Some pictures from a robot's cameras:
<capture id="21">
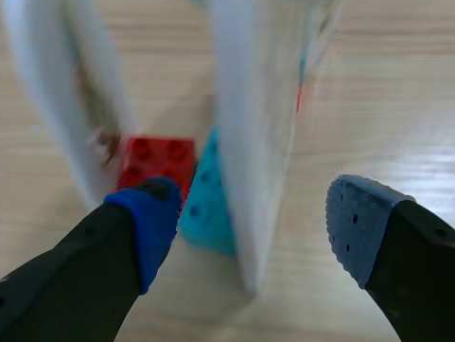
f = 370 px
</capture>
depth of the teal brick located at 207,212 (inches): 6
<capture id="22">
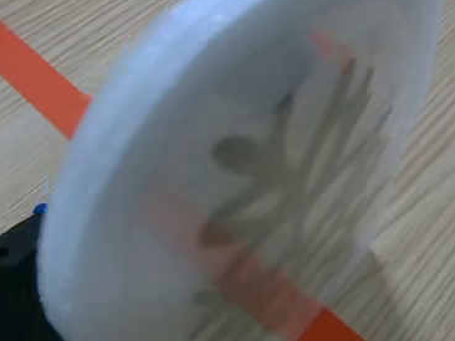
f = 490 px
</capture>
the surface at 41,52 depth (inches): 11
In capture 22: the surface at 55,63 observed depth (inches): 10
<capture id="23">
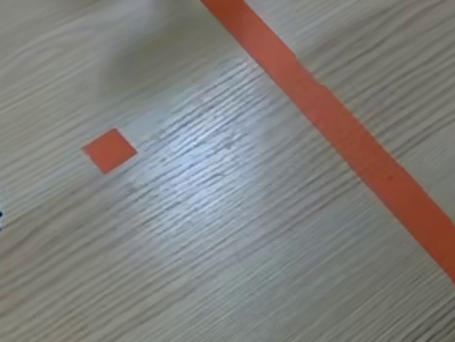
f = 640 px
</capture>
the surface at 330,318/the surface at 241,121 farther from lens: surface at 241,121
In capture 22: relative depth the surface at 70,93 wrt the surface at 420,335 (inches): 3
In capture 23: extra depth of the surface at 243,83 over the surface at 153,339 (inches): 2
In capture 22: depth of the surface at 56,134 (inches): 10
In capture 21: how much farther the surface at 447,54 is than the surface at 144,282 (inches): 4
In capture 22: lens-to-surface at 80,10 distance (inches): 11
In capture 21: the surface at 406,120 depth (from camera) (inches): 8
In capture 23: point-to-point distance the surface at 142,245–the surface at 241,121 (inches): 3
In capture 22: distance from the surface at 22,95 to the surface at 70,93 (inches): 1
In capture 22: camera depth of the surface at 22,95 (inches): 10
